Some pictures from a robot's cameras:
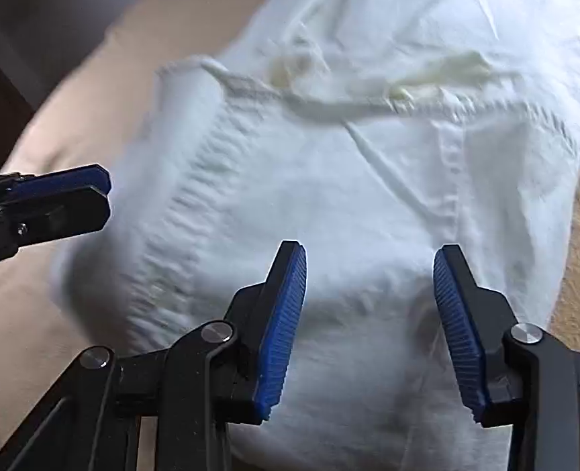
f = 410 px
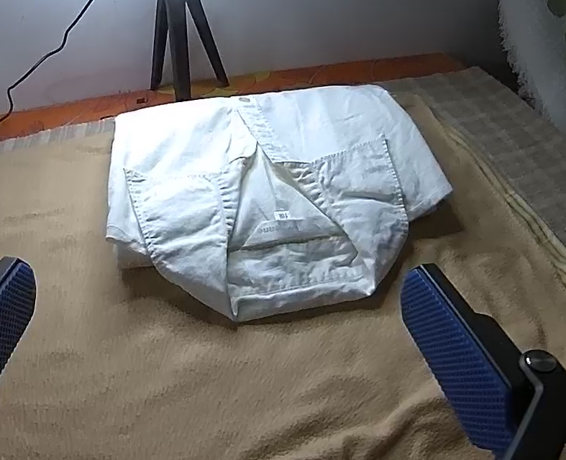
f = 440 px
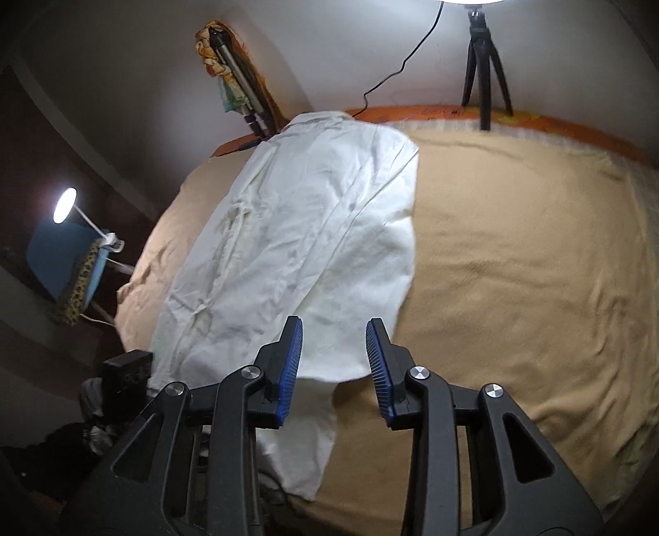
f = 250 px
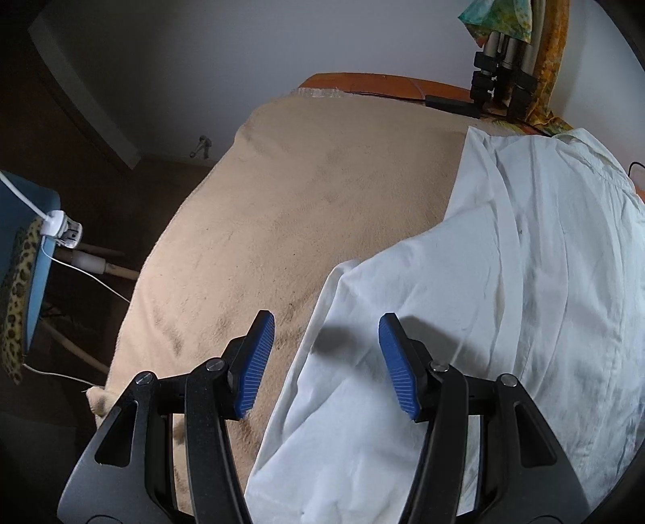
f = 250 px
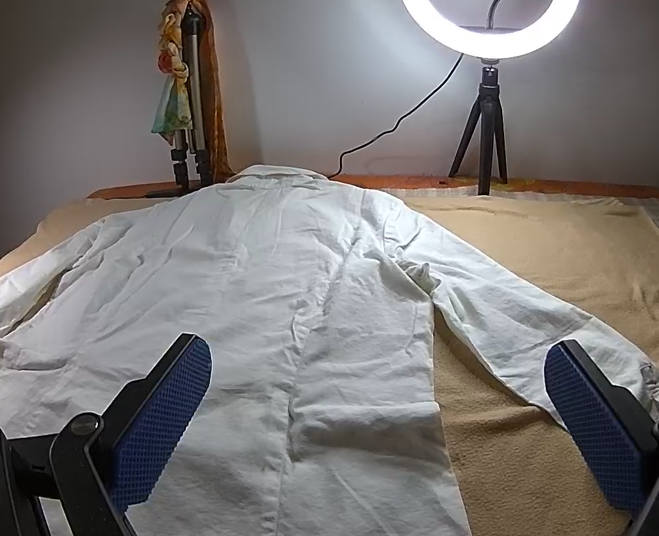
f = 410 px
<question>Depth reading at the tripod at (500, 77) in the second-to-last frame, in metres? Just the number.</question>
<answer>0.176</answer>
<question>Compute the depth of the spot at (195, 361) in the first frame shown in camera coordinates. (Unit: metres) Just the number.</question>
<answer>0.079</answer>
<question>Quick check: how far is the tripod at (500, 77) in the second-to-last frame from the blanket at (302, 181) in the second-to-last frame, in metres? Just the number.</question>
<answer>0.269</answer>
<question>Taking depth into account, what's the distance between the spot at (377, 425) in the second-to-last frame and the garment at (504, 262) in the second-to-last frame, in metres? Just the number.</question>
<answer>0.128</answer>
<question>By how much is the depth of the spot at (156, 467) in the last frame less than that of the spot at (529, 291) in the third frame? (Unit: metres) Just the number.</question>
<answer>0.103</answer>
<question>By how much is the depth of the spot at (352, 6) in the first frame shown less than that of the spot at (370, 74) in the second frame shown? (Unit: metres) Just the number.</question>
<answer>0.293</answer>
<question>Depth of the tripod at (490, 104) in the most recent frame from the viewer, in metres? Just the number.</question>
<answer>0.526</answer>
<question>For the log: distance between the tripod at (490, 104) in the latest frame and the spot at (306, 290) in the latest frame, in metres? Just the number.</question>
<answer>0.384</answer>
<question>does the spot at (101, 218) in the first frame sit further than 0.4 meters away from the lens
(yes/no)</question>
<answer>No.</answer>
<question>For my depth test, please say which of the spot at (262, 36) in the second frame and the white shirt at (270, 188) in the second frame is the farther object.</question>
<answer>spot at (262, 36) in the second frame</answer>
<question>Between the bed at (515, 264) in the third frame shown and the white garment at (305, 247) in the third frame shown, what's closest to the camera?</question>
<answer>bed</answer>
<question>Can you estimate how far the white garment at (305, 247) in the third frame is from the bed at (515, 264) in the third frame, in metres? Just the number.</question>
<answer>0.240</answer>
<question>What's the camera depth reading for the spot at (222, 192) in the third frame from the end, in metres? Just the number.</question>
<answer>0.499</answer>
